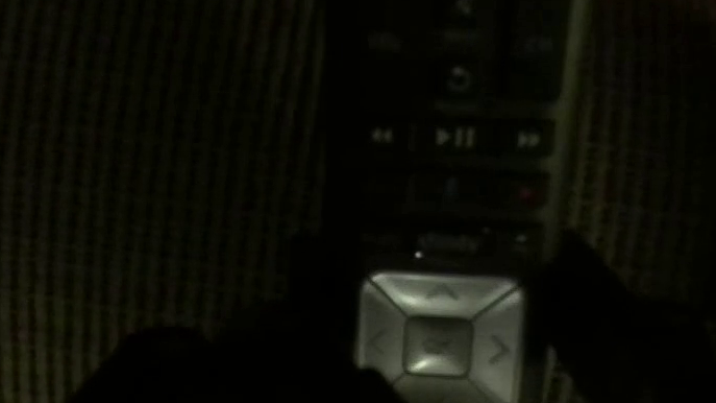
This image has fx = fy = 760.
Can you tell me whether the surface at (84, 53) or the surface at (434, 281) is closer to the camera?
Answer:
The surface at (434, 281).
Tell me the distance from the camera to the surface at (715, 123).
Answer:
20 centimeters.
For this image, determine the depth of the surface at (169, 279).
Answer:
20 centimeters.
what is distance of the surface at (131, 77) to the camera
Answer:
19 centimeters.
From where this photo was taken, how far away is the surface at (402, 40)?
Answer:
13 centimeters.
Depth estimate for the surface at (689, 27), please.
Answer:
20 centimeters.
